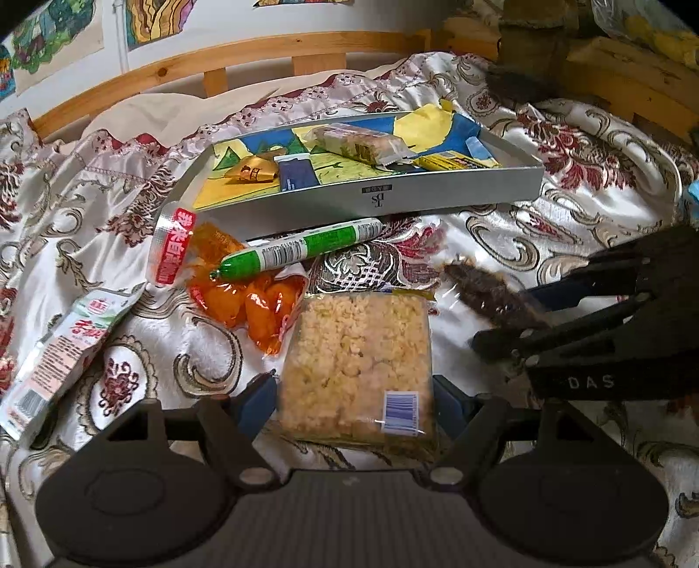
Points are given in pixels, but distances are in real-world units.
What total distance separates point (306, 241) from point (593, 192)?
35.4 centimetres

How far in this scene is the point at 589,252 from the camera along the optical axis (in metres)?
0.224

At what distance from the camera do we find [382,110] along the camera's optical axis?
47.7 centimetres

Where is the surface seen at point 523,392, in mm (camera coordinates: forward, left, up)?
(155, -93, -48)

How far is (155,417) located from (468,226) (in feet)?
0.866

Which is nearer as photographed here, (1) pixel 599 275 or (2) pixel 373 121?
(1) pixel 599 275

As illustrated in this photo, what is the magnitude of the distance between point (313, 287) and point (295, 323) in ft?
0.206

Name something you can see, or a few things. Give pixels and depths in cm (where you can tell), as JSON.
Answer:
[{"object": "clear-wrapped rice-crisp block", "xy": [356, 363]}, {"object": "grey tray", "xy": [376, 197], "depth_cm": 24.1}, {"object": "green sausage stick", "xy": [302, 251], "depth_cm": 20.9}]

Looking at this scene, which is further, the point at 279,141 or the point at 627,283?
the point at 279,141

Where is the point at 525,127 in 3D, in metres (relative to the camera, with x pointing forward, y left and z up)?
(0.363, -0.246, 0.250)

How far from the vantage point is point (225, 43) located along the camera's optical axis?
0.477 metres

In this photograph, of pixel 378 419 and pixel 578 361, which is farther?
pixel 378 419

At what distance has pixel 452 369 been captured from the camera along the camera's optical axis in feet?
0.555

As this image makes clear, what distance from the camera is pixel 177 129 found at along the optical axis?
46.4 centimetres

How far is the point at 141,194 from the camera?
0.330m

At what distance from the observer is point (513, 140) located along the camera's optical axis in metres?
0.378

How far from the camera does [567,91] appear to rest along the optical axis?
1.182 ft

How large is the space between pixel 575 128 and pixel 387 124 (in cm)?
27.4
